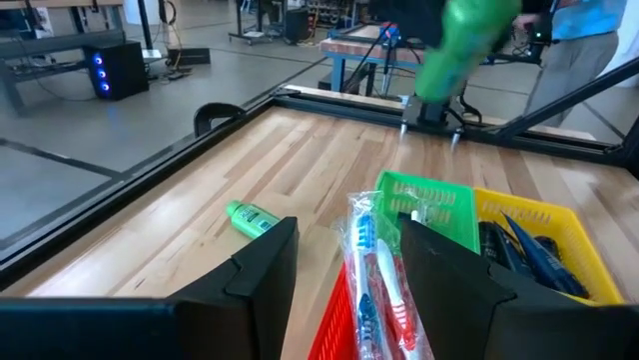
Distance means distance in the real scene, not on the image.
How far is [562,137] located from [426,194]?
46.1 cm

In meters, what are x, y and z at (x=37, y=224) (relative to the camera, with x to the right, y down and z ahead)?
(-1.455, 0.214, 1.637)

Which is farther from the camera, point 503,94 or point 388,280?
point 503,94

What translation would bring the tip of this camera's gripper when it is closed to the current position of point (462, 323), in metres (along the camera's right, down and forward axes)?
(0.021, 0.012, -0.039)

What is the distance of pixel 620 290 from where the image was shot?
349 mm

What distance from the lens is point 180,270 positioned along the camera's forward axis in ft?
1.10

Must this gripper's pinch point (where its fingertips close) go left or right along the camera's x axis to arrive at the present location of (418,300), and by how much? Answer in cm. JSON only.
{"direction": "right", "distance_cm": 1.8}

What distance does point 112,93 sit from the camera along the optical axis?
3195 mm

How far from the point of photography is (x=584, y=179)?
56.2cm

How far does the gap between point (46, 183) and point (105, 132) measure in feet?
2.59

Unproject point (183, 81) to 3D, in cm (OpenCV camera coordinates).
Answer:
(-170.4, -124.4, 396.2)

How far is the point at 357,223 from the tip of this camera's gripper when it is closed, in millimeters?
167

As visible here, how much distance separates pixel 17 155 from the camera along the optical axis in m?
2.21

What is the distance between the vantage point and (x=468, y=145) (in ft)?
2.16

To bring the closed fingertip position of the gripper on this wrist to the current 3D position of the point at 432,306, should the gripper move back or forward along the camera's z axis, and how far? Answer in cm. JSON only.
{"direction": "back", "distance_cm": 2.6}

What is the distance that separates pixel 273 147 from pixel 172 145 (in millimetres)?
2208

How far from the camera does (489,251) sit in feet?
1.14

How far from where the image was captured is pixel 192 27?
522.7 cm

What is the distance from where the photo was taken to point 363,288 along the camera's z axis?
251 mm

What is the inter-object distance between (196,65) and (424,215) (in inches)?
193.67

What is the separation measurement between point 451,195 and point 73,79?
4618 mm

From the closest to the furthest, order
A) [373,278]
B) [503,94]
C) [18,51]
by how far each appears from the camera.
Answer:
[373,278]
[18,51]
[503,94]

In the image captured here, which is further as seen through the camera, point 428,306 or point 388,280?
point 388,280

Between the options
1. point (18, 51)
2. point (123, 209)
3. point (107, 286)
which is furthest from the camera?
point (18, 51)

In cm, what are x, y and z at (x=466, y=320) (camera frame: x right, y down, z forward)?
(3.1, 2.9, 6.9)

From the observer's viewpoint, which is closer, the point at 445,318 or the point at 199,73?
the point at 445,318

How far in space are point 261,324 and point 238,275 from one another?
11mm
